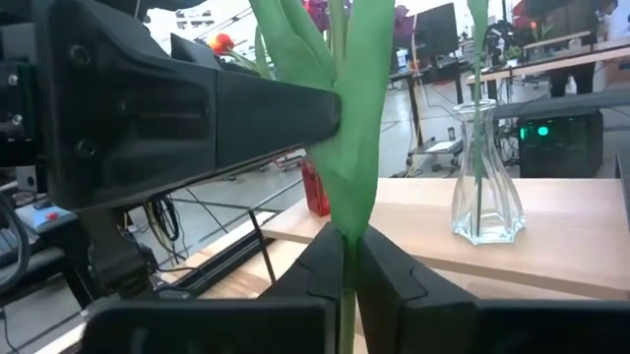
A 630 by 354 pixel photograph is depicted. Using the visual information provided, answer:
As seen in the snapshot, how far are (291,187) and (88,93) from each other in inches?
148.95

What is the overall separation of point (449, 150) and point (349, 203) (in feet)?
11.432

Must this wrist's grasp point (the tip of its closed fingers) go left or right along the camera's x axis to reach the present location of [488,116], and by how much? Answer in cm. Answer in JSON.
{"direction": "right", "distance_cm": 14.2}

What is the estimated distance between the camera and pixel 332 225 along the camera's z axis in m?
0.099

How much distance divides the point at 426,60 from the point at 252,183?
2682 millimetres

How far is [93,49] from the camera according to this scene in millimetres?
87

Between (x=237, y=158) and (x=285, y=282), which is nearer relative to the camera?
(x=285, y=282)

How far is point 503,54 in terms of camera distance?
2738 mm

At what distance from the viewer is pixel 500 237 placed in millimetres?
292

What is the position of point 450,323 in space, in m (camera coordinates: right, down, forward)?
(0.017, 0.019, 0.041)

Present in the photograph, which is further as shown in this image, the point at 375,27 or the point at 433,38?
the point at 433,38

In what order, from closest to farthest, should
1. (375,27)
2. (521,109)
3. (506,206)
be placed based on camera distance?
(375,27)
(506,206)
(521,109)

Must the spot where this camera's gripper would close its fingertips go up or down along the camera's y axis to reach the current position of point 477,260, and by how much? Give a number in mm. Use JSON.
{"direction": "down", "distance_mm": 54}

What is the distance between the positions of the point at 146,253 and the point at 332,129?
1.897ft

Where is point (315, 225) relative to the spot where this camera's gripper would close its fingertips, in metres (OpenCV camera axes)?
(-0.012, 0.045, 0.322)

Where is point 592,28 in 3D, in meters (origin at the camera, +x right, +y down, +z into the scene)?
(2.110, -1.153, 2.425)

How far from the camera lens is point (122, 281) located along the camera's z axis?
1.715ft

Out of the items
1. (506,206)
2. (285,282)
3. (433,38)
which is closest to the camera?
(285,282)

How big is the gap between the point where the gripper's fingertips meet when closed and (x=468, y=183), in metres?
0.237

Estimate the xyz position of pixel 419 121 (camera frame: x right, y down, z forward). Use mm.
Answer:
(1181, -652, 3646)

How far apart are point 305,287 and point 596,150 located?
9.948 feet

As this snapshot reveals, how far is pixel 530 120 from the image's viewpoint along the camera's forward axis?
2.497m

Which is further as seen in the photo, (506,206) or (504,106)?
(504,106)

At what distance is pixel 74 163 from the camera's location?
0.087 m

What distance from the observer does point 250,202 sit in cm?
371.9

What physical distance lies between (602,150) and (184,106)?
3.101 metres

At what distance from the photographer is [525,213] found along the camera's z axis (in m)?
0.328
